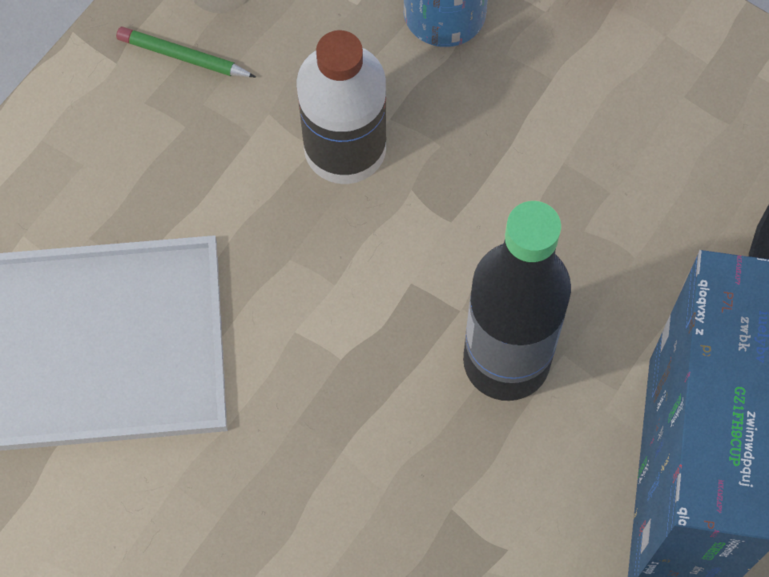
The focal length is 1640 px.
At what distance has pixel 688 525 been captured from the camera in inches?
34.70

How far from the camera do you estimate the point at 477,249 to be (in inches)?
45.44

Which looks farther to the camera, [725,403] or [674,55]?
[674,55]

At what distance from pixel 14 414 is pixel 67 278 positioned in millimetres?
103

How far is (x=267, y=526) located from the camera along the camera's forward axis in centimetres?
108.4

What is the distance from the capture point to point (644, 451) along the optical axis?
1.08m

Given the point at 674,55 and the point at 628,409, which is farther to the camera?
the point at 674,55

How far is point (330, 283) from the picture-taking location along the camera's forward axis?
1.15 metres

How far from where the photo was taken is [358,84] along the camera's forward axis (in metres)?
1.07

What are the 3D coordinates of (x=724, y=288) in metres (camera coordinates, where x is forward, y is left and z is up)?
(0.930, -0.192, 0.000)

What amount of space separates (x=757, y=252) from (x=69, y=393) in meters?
0.47

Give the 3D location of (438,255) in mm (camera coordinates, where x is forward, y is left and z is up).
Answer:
(1153, -38, 23)

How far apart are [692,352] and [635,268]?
237mm

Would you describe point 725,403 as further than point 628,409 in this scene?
No

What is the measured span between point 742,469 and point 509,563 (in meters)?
0.23

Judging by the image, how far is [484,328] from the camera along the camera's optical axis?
1.01 m

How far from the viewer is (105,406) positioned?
1111 mm

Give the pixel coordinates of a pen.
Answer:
(181, 53)
